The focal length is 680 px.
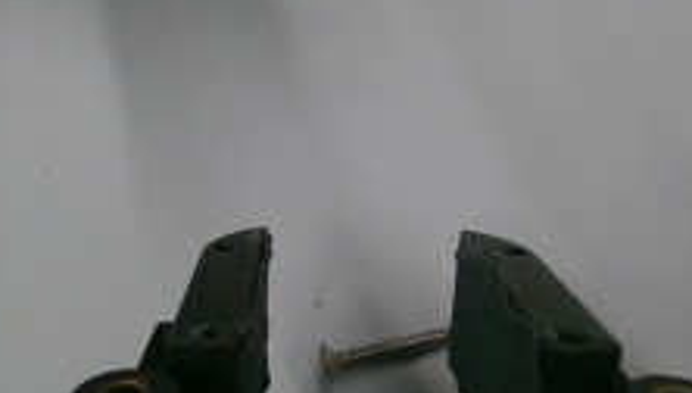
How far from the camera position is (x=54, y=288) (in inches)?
5.42

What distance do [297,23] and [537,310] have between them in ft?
0.342

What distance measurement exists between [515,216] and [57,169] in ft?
0.331

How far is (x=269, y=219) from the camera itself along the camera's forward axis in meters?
0.136

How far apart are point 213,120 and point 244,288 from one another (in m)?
0.078

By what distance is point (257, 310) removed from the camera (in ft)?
0.263

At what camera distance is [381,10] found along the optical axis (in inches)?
6.13

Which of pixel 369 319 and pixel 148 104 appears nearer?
pixel 369 319

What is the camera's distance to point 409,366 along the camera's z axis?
117 mm

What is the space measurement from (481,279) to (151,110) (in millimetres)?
97

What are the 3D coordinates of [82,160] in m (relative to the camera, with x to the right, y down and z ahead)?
(-0.060, -0.008, 0.152)

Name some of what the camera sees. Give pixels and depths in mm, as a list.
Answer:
- small metal screw (388,354): 118 mm

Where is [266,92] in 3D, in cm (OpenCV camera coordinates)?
(-1.8, -2.3, 15.1)

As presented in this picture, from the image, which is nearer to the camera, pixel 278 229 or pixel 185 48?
pixel 278 229

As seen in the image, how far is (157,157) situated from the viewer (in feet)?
0.487

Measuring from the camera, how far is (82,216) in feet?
0.475

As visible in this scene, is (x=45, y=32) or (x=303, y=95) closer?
(x=303, y=95)

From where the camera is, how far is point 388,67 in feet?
0.486
